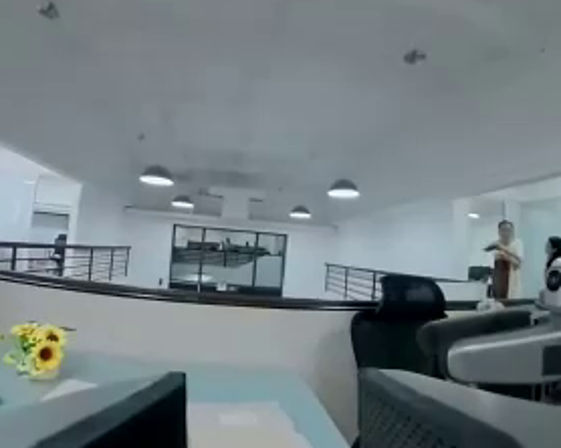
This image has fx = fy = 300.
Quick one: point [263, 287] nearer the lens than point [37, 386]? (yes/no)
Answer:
no
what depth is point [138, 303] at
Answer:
41.6 inches
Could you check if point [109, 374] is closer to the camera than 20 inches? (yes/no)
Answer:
no
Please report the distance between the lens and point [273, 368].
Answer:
44.3 inches
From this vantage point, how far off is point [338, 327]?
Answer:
47.3 inches
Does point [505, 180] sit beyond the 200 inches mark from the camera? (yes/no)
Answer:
no
